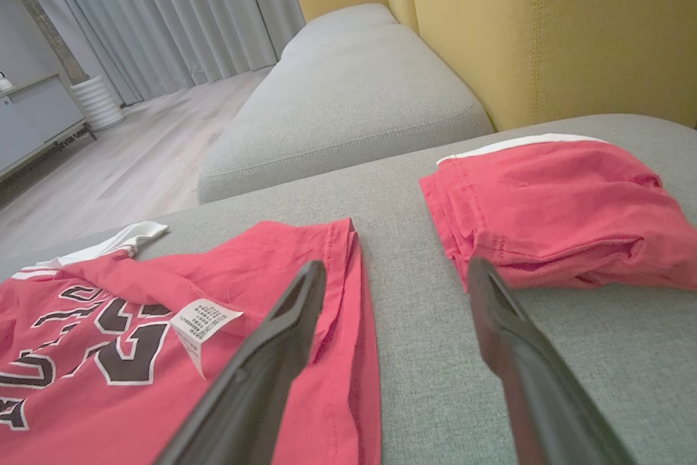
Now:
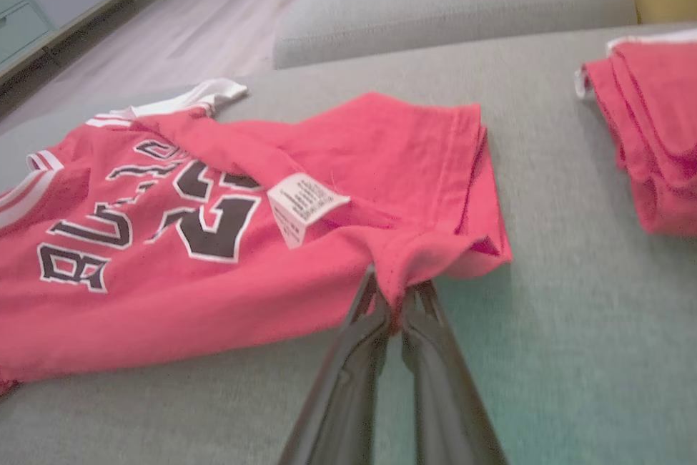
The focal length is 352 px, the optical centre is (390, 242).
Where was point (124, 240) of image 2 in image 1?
[47, 380]
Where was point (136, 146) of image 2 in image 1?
[62, 292]
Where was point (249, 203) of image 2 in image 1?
[162, 328]
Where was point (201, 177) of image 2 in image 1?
[121, 312]
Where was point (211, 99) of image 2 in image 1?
[133, 240]
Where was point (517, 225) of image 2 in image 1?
[384, 306]
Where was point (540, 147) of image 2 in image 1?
[401, 242]
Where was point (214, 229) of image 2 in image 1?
[131, 356]
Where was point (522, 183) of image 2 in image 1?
[387, 272]
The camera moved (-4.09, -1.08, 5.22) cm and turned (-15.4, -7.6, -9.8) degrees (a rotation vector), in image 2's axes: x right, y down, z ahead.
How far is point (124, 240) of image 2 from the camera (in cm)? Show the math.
Match in image 1: (47, 380)
Lens distortion: too large to triangulate
Depth ≈ 22.7 cm
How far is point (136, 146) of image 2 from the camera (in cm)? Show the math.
Match in image 1: (62, 292)
Lens distortion: too large to triangulate
Depth ≈ 27.8 cm
